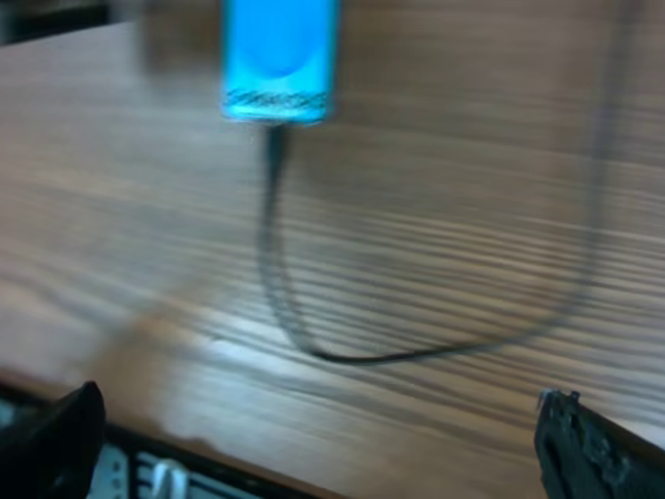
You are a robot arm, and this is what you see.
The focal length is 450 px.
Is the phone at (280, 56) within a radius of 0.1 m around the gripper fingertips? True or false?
False

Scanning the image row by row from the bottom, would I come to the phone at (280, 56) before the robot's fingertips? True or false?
False

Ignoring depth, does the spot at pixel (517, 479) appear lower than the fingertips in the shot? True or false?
True

